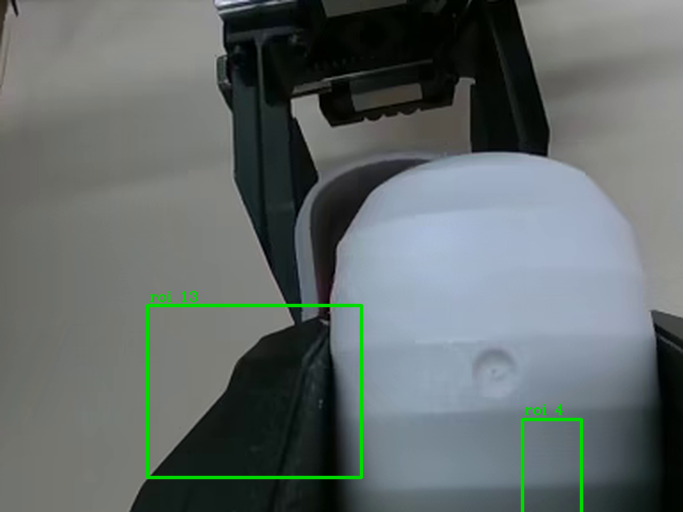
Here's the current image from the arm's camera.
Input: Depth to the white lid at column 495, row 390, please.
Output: Roughly 72 mm.
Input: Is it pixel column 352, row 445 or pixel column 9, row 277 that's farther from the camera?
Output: Pixel column 9, row 277 is the more distant one.
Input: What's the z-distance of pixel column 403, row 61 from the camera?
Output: 162 mm.
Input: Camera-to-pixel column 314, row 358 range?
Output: That's 79 mm.
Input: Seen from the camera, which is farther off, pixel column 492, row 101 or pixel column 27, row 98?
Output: My answer is pixel column 27, row 98.
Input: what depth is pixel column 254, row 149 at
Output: Maybe 146 mm.
